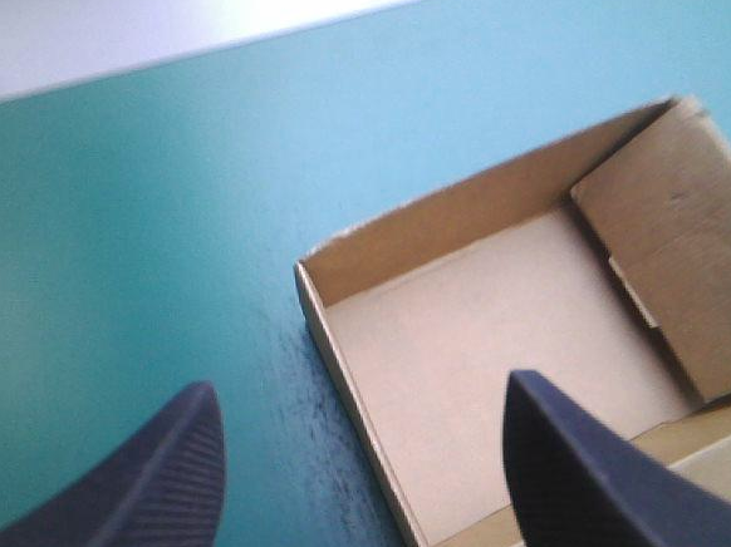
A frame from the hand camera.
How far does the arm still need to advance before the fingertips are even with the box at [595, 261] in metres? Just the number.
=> 0.36
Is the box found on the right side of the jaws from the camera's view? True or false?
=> True
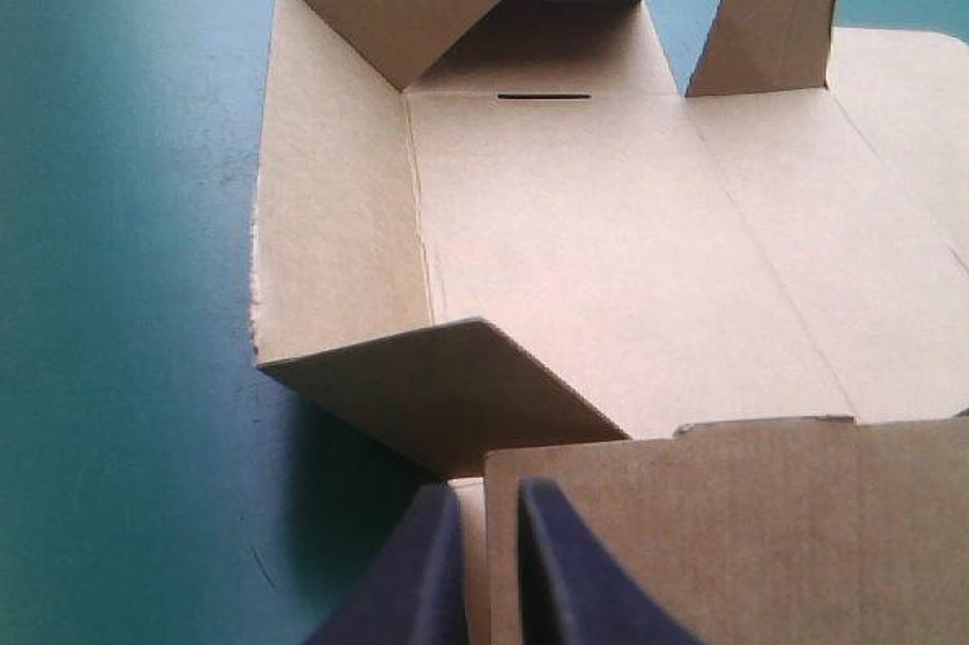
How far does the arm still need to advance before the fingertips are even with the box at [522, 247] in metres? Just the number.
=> 0.30
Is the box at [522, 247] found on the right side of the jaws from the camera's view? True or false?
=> True
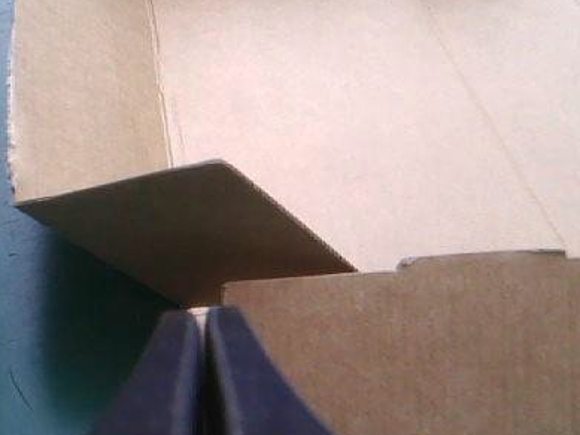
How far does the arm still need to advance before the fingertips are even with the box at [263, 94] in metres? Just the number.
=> 0.30
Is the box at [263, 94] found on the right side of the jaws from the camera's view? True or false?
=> True
